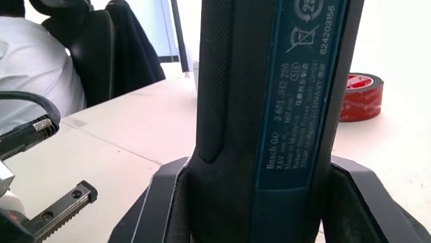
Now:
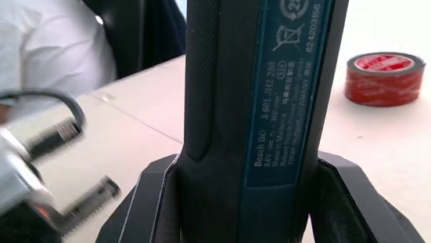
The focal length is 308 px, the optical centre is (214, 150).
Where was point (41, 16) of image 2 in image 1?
[8, 46]
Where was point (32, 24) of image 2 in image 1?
out of view
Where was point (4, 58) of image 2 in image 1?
out of view
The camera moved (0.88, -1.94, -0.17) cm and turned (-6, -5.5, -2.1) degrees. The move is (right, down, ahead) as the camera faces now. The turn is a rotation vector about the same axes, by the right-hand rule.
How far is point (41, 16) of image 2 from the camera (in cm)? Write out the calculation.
In image 1: (8, 46)
Lens distortion: small
With the camera's turn undone = (8, 46) rotated by (6, 5.5, 2.1) degrees = (45, 9)
Shift in y = 9 - 16 = -7 px, too small to triangulate
Depth by eye ~ 84.5 cm
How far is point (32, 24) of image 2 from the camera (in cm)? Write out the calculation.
In image 1: out of view, so can't triangulate
Depth by eye ~ 83.4 cm
